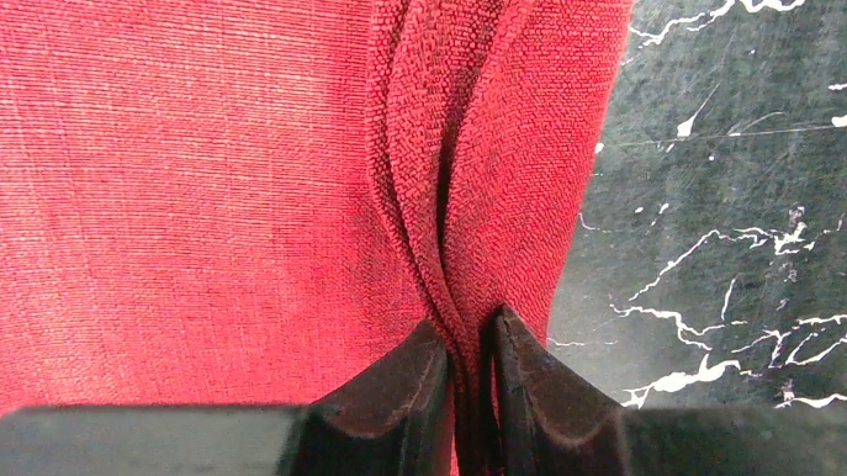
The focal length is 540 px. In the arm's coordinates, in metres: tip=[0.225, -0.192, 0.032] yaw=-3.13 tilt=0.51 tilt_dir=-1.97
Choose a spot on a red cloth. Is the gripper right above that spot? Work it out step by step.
Red cloth: pixel (286, 125)
Spot straight below the gripper: (473, 311)
Error right in the image ≈ -0.044 m
Error up in the image ≈ 0.052 m
Image right, in the arm's axes = (cos(yaw), sin(yaw)) = (cos(-3.13), sin(-3.13)) = (-1.000, -0.012)
Image up, in the arm's axes = (-sin(yaw), cos(yaw)) = (0.012, -1.000)
Move = error right * image right + error up * image up = -0.044 * (-1.000, -0.012) + 0.052 * (0.012, -1.000) = (0.045, -0.051) m
Target = tip + move = (0.225, -0.192) + (0.045, -0.051) = (0.270, -0.243) m
Length of the move = sqrt(0.045^2 + (-0.051)^2) = 0.068 m
Lined up (within 0.02 m)? 0.068 >= 0.02, so no
